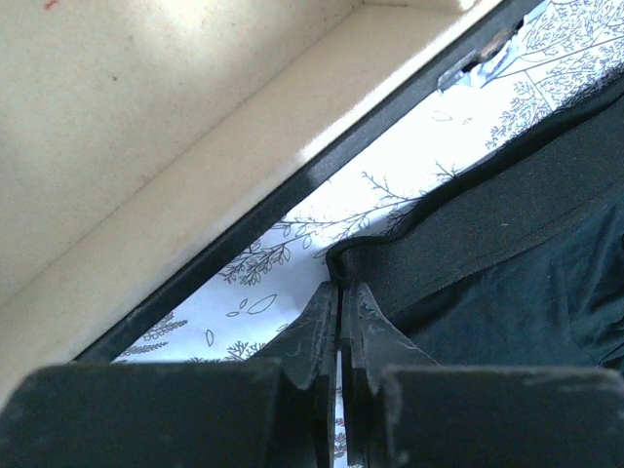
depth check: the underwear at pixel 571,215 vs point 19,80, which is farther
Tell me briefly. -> That would be the underwear at pixel 571,215.
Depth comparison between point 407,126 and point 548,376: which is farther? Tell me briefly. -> Point 407,126 is the more distant one.
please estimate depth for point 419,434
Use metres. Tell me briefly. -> It's 0.030 meters away.
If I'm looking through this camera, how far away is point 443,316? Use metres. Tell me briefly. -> 0.169 meters from the camera.
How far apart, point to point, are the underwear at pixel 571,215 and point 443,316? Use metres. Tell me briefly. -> Estimated: 0.066 meters.
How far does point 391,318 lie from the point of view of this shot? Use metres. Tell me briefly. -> I'd estimate 0.164 meters.
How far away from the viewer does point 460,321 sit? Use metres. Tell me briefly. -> That's 0.177 meters.
